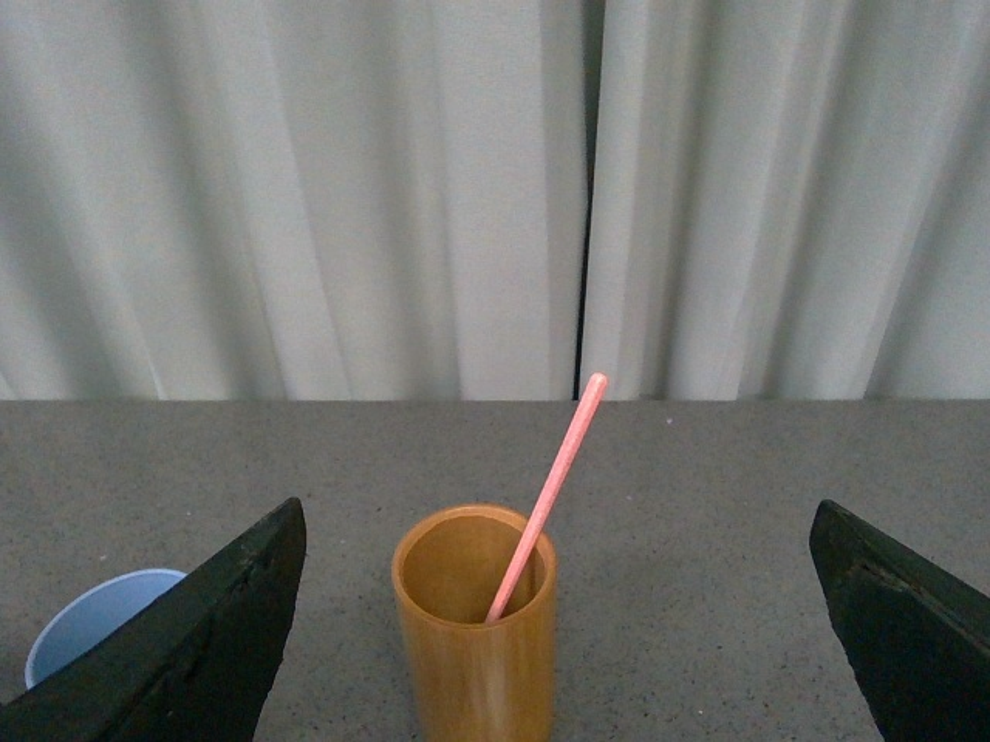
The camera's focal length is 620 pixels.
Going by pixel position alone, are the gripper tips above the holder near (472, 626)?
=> yes
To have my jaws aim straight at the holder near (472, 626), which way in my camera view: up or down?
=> down
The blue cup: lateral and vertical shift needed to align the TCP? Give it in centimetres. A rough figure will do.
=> 22 to the left and 20 down
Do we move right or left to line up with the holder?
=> left
